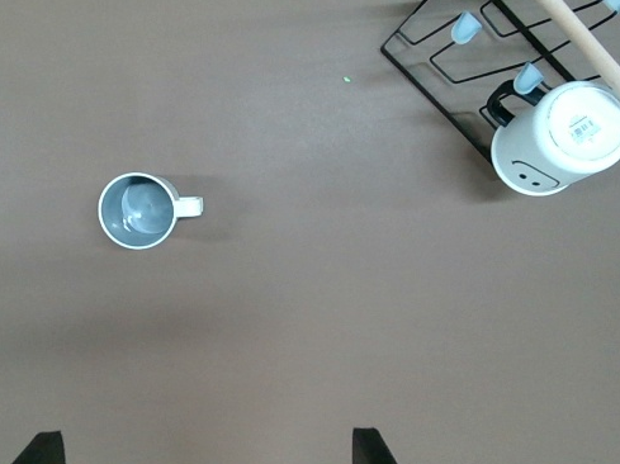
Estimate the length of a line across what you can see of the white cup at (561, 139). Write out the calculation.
Real span ≈ 10.4 cm
Opposite edges: (561, 85), (561, 190)
Span in pixels = 190 − 85 = 105 px
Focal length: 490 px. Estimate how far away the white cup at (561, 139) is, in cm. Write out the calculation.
Depth = focal length × real span ÷ span in pixels = 490 × 10.4 ÷ 105 = 48.5 cm
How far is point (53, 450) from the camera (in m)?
0.141
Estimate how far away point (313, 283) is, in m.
0.629
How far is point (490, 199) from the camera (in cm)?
60.5
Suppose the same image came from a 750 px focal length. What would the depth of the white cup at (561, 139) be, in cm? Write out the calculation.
Depth = focal length × real span ÷ span in pixels = 750 × 10.4 ÷ 105 = 74.3 cm
